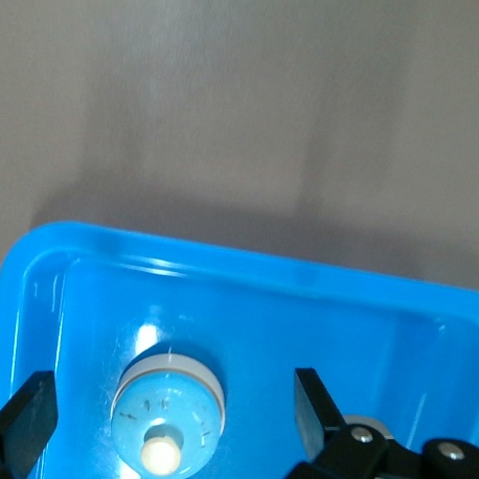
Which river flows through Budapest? The Danube
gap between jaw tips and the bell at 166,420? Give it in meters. Distance is 0.052m.
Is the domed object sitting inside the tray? Yes, it is sitting inside the tray.
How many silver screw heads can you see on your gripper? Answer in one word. Two
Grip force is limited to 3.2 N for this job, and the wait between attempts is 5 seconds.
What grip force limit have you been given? Your grip force is limited to 3.2 N.
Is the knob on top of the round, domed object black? No, the knob on the domed object is off-white.
